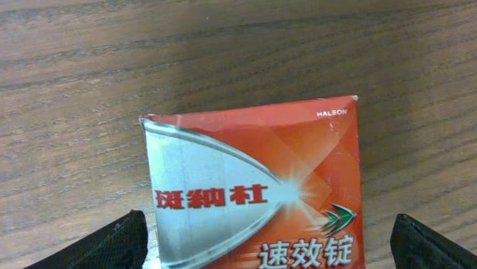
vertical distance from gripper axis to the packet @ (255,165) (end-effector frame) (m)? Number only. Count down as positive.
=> -0.029
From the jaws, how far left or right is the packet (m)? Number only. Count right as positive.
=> -0.004
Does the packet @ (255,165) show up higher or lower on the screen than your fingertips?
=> higher
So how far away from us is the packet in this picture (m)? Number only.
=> 0.082
